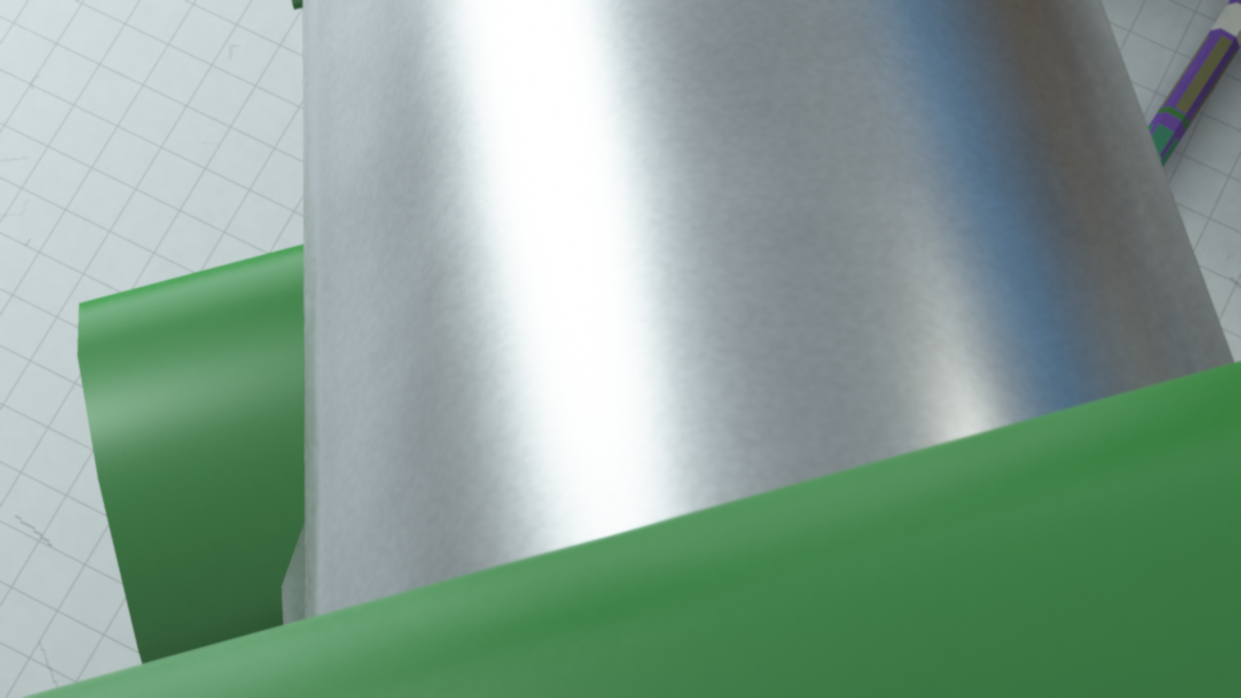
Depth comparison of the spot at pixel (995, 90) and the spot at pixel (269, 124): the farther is the spot at pixel (269, 124).
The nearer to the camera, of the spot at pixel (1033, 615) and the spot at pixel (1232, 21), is the spot at pixel (1033, 615).
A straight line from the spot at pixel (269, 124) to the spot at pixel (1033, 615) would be 50.0 centimetres long.
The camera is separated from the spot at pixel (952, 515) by 17.3 centimetres.
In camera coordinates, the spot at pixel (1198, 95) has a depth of 63.8 centimetres.
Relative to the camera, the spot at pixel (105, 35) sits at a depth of 65.1 centimetres.
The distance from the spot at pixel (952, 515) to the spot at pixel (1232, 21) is 49.4 centimetres.
